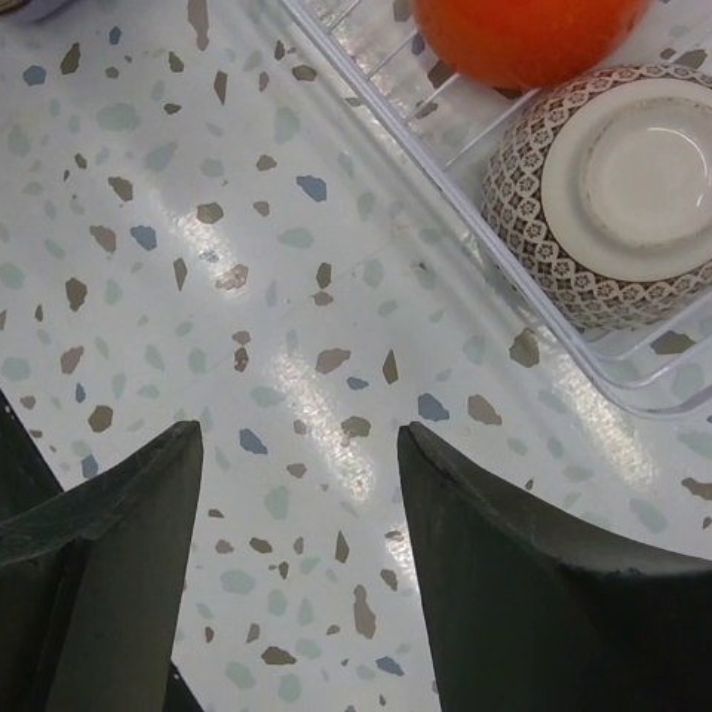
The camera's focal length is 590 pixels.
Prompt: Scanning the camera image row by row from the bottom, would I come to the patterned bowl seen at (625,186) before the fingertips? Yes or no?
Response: No.

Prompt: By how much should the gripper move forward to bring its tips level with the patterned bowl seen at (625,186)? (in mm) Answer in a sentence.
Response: The gripper's remaining advance to be level with the patterned bowl seen at (625,186) is 103 mm.

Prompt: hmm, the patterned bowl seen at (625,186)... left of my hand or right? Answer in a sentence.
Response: Relative to my fingers, the patterned bowl seen at (625,186) is on my right.

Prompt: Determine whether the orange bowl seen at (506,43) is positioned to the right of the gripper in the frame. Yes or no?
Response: Yes

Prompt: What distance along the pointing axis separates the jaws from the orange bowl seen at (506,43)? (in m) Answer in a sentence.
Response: Counting only the direction the gripper points, the orange bowl seen at (506,43) is ahead of the jaw tips by 0.174 m.

